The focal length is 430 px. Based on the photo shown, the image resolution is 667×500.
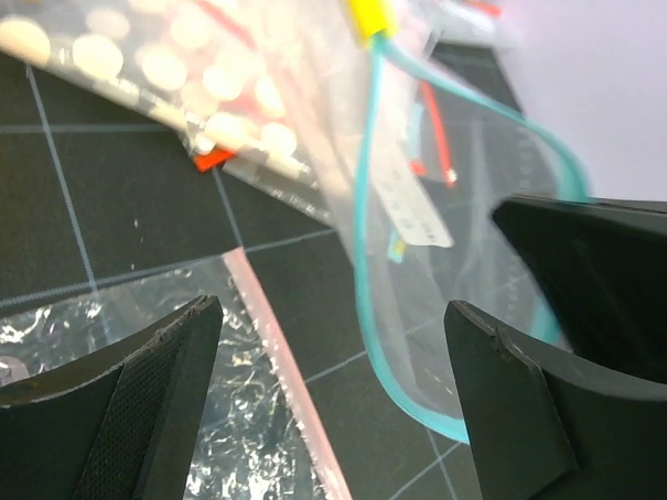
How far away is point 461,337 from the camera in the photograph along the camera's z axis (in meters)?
0.131

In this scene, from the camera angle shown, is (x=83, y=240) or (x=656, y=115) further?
(x=656, y=115)

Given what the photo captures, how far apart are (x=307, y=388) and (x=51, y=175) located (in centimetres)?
22.1

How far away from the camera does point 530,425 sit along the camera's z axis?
84 mm

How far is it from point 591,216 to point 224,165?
0.272 meters

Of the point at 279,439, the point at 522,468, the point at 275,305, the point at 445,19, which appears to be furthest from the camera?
the point at 445,19

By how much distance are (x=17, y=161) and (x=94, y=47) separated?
0.092 m

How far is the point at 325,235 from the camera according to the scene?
0.379m

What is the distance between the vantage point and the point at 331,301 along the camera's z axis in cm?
35.7

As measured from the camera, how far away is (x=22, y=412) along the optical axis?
57 mm

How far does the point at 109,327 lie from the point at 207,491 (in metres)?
0.115

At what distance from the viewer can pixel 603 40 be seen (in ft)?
2.137

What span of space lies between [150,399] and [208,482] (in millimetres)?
200

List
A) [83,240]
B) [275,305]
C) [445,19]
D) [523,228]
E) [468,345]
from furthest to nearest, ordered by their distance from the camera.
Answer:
[445,19]
[275,305]
[83,240]
[523,228]
[468,345]

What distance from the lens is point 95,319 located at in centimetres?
25.8

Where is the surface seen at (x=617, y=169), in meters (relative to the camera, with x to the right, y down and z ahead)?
(0.447, -0.127, 0.668)

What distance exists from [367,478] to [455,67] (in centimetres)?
54.8

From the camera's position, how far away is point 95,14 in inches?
12.55

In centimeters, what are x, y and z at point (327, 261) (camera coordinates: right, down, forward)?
(-0.5, 1.0, 37.0)

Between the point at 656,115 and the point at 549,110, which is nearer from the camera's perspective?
the point at 656,115

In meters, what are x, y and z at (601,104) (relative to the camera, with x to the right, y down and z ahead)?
(0.421, -0.229, 0.669)

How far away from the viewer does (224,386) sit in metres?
0.285

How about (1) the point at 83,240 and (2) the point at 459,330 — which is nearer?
(2) the point at 459,330
